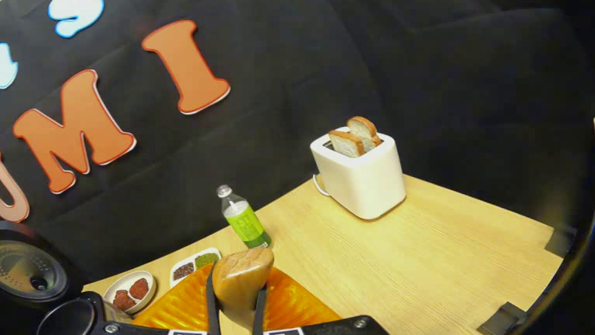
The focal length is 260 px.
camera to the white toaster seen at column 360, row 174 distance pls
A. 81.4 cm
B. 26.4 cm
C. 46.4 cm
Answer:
C
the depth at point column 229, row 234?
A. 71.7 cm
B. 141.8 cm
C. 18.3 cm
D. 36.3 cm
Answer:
A
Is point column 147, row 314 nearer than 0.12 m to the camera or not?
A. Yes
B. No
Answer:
A
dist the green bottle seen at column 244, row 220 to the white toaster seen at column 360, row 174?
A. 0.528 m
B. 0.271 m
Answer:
B
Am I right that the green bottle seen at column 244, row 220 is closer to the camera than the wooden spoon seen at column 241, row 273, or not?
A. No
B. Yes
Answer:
A
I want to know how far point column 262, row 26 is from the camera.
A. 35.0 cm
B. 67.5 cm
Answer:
B
